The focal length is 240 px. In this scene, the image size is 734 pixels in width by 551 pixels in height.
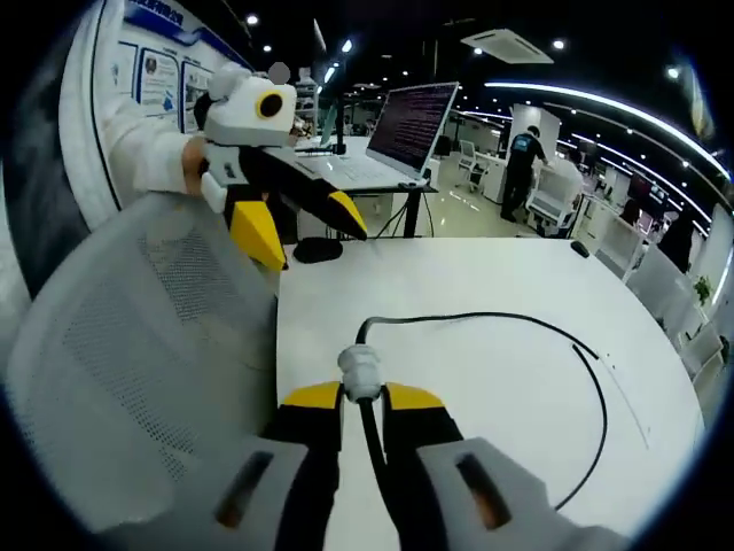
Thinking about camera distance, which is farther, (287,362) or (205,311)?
(287,362)

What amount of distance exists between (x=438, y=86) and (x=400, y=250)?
0.41 meters

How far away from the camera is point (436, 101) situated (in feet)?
1.37

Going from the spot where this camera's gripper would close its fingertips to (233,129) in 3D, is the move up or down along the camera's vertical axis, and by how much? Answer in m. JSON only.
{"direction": "up", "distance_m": 0.185}

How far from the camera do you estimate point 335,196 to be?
19.2 cm

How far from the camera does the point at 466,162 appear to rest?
378.9 centimetres

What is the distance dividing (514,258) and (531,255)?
0.326ft

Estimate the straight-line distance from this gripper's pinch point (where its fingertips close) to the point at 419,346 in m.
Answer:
0.22

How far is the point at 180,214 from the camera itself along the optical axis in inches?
8.51

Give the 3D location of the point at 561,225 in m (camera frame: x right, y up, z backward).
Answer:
(2.058, 0.544, -1.909)

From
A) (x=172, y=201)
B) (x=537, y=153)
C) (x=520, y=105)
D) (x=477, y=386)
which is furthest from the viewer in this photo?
(x=520, y=105)

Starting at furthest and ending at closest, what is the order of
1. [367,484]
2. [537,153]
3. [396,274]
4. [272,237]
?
1. [537,153]
2. [396,274]
3. [367,484]
4. [272,237]

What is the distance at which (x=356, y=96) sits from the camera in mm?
4175

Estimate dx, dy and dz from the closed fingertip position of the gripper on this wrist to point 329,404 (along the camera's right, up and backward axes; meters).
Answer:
(-0.019, 0.012, 0.040)

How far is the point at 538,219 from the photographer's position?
2462mm

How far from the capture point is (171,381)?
0.16 m

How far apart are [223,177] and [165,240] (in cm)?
12.5

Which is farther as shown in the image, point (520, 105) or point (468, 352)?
point (520, 105)

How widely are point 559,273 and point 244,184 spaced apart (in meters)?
0.75

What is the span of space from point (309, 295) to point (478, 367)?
0.955 feet

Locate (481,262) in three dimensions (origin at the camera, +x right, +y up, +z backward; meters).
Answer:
(0.274, 0.035, -0.535)

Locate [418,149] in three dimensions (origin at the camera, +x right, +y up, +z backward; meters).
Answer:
(0.114, 0.283, -0.479)

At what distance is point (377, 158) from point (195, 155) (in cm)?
55.7

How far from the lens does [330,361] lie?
300mm

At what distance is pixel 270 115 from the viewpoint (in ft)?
0.54

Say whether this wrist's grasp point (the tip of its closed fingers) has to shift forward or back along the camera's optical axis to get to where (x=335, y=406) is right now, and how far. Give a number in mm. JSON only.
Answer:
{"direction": "back", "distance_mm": 42}
